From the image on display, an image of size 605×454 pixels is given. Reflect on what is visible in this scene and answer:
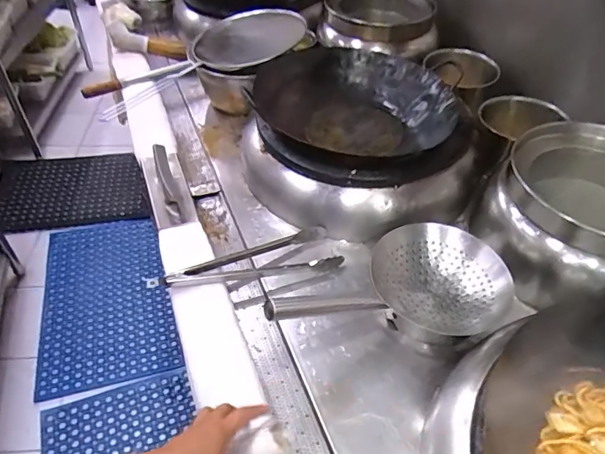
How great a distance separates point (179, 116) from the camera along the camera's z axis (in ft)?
4.01

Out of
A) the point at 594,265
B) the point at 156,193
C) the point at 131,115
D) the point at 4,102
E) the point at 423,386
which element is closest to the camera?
the point at 423,386

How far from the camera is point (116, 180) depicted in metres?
2.19

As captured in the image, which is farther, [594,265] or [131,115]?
[131,115]

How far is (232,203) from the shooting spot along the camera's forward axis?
1.02 m

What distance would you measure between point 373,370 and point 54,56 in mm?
2520

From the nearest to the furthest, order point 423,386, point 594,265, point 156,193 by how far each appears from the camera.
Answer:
point 423,386 < point 594,265 < point 156,193

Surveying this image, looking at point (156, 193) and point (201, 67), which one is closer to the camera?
point (156, 193)

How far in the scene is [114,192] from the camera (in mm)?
2158

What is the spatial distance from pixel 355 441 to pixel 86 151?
7.425 ft

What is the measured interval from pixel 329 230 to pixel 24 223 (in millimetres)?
1690

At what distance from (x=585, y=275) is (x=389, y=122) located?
537mm

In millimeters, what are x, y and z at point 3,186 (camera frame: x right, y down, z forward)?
(-1419, -193, 2155)

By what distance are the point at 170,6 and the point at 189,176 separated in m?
0.84

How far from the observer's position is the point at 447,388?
26.48 inches

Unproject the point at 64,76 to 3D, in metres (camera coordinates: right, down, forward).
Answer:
(-1.250, -0.792, 2.390)

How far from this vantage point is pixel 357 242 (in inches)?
36.63

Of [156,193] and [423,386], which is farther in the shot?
[156,193]

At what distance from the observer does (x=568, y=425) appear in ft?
1.90

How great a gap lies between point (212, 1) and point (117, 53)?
334mm

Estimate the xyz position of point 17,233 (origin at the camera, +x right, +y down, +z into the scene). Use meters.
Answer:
(-1.244, 0.027, 1.987)

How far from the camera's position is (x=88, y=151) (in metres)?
2.43

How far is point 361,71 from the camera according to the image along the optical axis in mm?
1143
